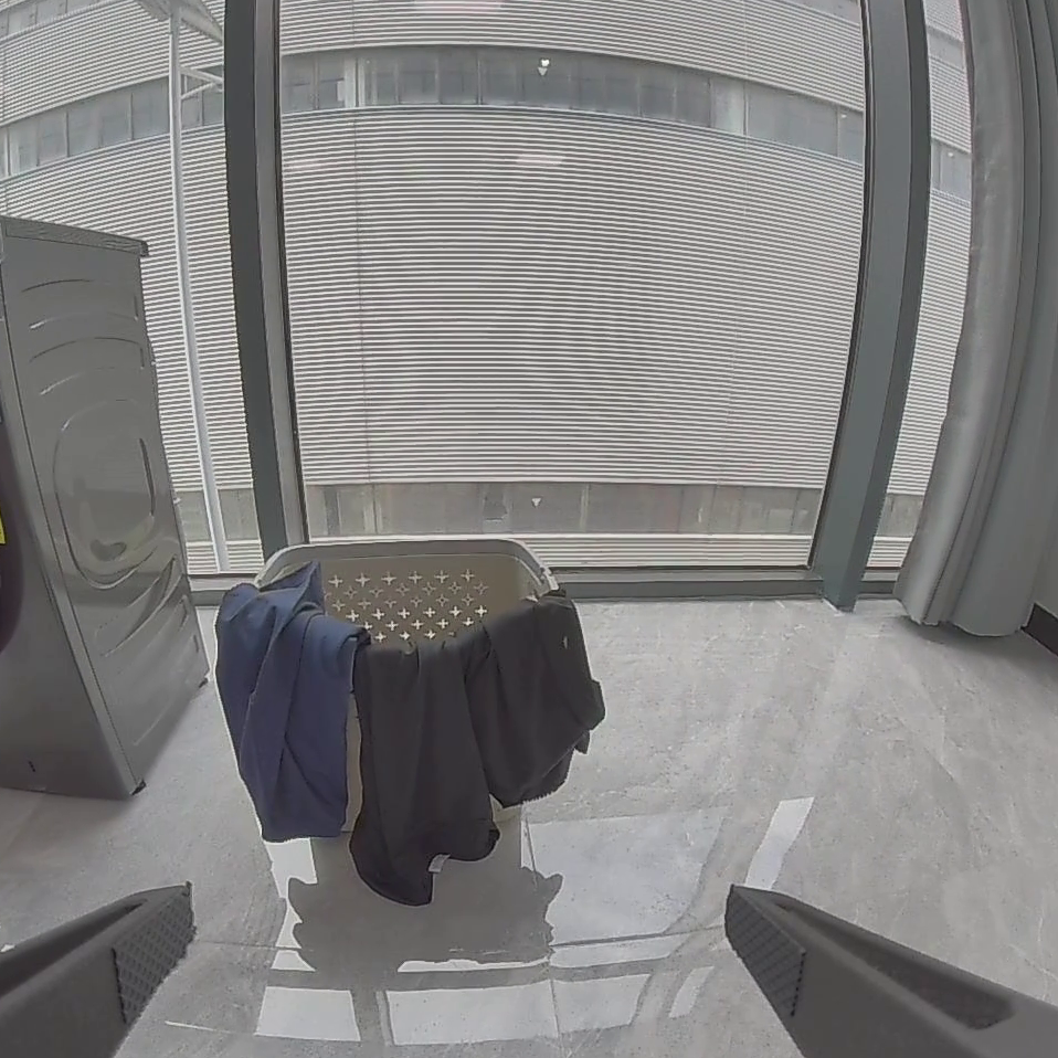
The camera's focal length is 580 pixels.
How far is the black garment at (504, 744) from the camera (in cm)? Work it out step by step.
Actual size ≈ 28.9 cm
Endpoints: (363, 784), (602, 717)
Apparent size = √((602 - 363)² + (784 - 717)²) = 248 px
Depth = focal length × actual size / apparent size = 580 × 28.9 / 248 = 67.6 cm
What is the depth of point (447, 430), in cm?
134.9
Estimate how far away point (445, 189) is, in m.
1.098
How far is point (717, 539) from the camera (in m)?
1.493
